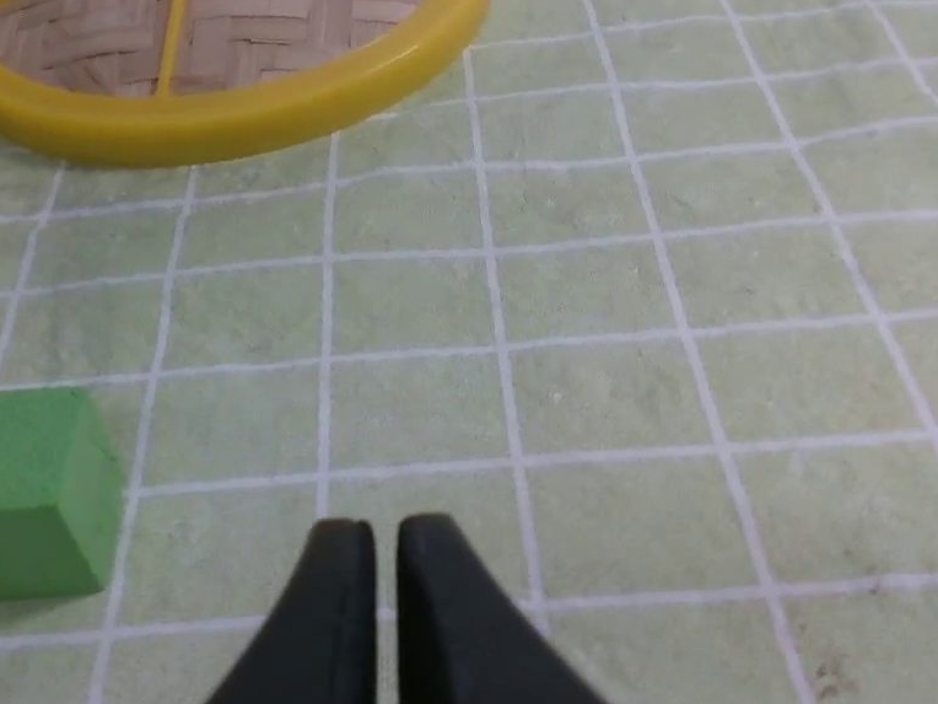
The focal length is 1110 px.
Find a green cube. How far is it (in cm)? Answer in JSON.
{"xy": [16, 490], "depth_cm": 24.3}
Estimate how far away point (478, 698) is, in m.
0.080
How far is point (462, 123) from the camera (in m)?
0.383
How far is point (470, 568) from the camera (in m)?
0.101
